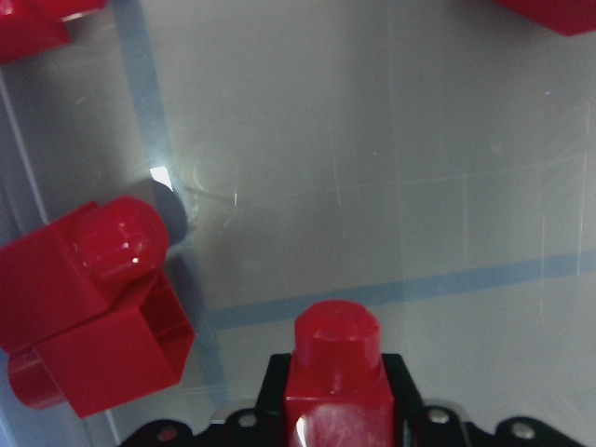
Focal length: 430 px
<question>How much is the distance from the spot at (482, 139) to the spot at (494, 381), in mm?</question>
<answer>Roughly 113 mm in a straight line.</answer>
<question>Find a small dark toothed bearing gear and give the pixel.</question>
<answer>I don't see any small dark toothed bearing gear in this image.</answer>
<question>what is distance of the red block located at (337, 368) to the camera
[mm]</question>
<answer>The depth is 122 mm.</answer>
